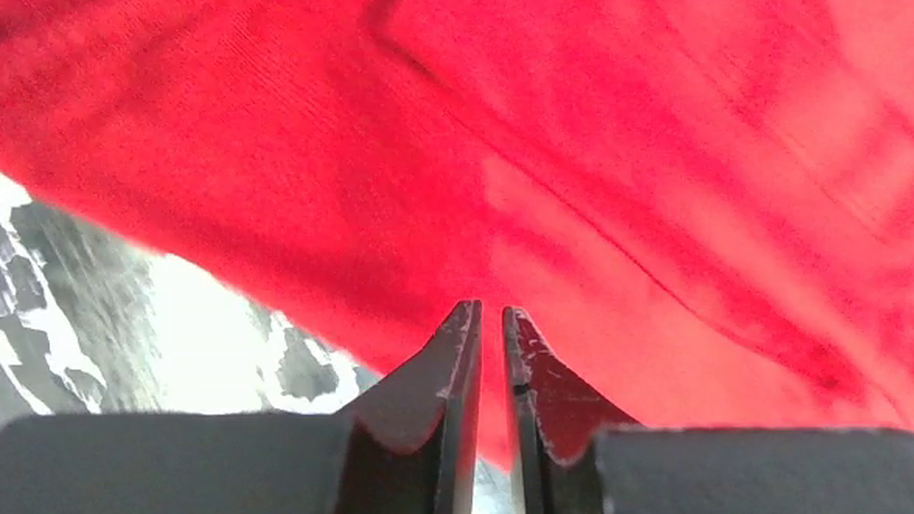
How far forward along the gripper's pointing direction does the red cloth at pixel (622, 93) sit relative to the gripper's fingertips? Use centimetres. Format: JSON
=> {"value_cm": 4.7}
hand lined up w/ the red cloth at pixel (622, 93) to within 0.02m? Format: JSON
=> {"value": false}
